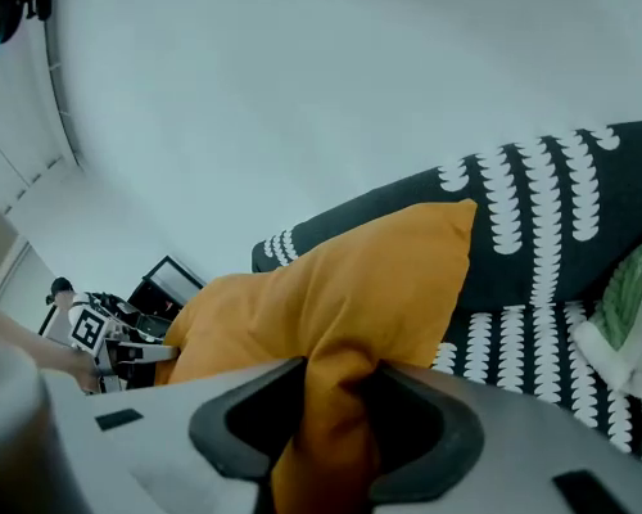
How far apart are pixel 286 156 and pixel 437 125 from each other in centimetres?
34.3

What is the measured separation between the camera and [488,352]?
293mm

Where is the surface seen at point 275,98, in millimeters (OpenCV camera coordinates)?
(-107, -347, 357)

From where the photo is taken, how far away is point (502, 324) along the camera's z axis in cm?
30.3

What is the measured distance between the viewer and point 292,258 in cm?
61.1

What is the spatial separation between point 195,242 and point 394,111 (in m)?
1.32

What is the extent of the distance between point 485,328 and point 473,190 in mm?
307

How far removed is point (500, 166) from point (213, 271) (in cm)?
171.1

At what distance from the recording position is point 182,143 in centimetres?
57.3

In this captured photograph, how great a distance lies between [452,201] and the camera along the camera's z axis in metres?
0.27

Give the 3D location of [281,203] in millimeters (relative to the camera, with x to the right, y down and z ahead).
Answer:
(-120, -162, 579)

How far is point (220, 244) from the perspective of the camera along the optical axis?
3.358 ft

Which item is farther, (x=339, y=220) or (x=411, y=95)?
(x=339, y=220)

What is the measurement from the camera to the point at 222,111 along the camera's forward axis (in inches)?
16.76

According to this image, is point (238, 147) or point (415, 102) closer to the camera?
point (415, 102)

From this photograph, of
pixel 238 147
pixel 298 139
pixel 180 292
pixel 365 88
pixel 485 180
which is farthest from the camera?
pixel 180 292

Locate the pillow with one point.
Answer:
(340,298)

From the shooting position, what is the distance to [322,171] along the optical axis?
43.9cm
